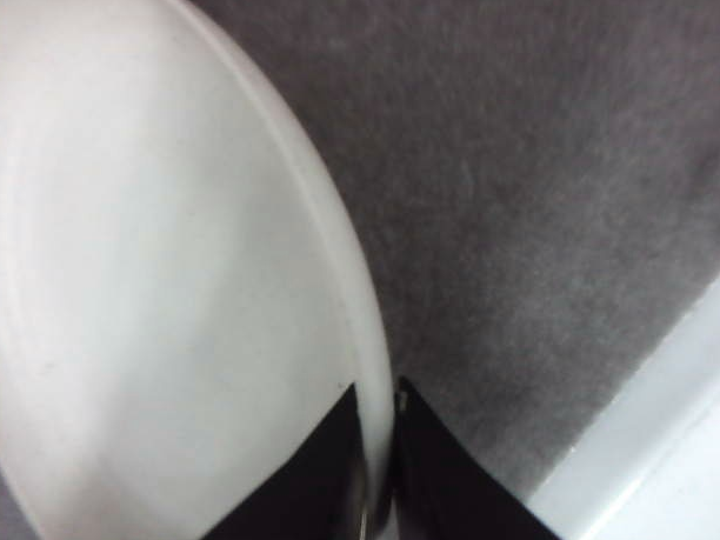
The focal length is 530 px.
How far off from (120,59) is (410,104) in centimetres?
7.8

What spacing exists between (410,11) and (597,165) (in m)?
0.062

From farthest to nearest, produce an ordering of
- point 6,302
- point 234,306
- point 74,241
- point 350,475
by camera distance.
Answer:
point 6,302, point 74,241, point 234,306, point 350,475

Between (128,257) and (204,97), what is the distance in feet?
0.217

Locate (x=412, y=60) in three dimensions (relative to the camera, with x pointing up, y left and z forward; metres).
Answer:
(0.055, -0.014, 0.141)

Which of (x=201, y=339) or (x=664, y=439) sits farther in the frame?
(x=201, y=339)

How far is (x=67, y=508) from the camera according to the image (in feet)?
0.689

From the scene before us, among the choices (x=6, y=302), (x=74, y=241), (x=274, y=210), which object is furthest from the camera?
(x=6, y=302)

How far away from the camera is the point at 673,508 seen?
14.3 cm

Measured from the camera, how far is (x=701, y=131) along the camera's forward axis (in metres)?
0.123

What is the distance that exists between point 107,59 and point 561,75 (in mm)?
119

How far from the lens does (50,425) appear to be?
211 millimetres

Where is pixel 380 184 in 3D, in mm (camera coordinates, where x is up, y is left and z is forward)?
(24, -6, 151)

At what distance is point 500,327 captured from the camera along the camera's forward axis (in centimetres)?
14.8

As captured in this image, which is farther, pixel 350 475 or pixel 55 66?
pixel 55 66

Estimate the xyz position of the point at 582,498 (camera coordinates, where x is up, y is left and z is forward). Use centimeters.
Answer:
(-6.6, -6.4, 15.2)

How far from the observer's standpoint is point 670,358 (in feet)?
0.445

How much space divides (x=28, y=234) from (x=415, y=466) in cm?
17.1

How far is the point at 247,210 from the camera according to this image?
0.139 m

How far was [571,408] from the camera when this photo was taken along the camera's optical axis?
0.483ft

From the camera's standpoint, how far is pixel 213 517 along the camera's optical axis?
6.81 inches

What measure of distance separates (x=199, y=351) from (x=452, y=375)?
77 mm

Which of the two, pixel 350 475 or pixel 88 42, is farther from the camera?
pixel 88 42
